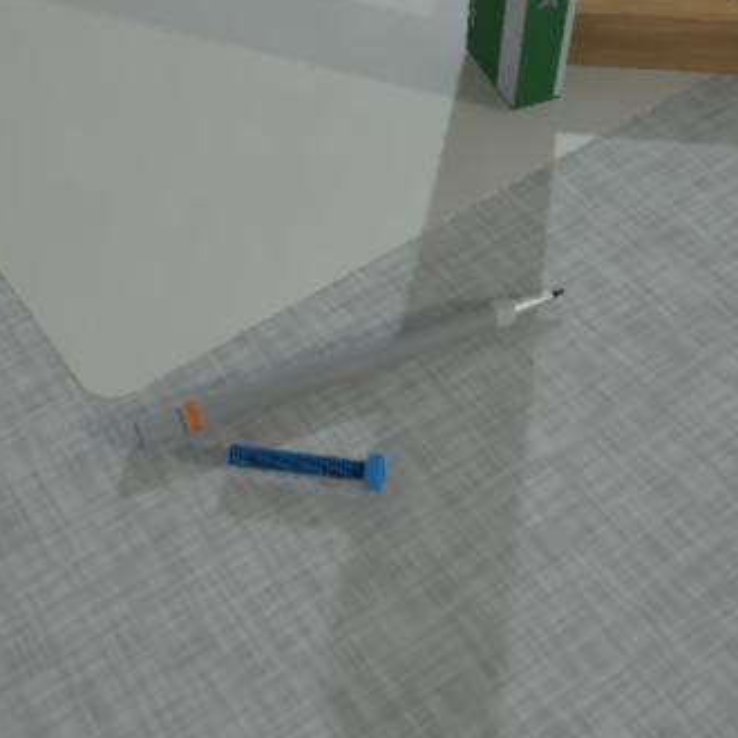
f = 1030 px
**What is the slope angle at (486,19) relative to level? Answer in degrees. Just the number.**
90

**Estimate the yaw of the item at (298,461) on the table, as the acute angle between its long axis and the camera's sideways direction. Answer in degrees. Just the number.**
9

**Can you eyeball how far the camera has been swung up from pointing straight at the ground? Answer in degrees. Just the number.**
37

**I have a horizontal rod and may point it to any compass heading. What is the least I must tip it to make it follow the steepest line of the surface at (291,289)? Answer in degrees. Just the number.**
1

